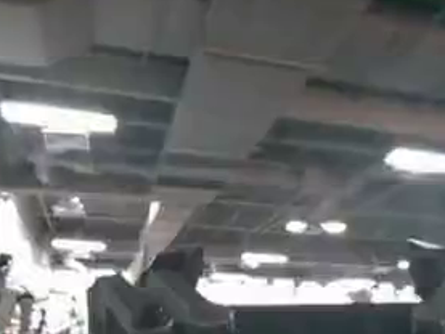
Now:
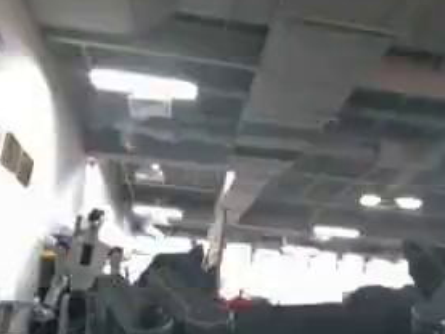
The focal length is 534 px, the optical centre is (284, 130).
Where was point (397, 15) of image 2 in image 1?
[312, 50]
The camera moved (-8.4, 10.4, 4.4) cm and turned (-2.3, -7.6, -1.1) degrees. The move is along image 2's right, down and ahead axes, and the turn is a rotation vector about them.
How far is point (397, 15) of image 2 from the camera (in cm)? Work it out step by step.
Same point in image 1: (312, 50)
Lens distortion: small
Without the rotation = (312, 50) rotated by (2.3, 7.6, 1.1) degrees = (386, 28)
Parallax in y = 28 − 15 = 13 px
Pixels from centre = 28 − 130 = -102 px
Depth = (focal length × move down − pixels from centre × move ahead) / parallax = (534 × 10.4 − (-102) × 4.4) / 13 = (5553.6 − (-448.8)) / 13 = 6002.4 / 13 = 461.7 cm
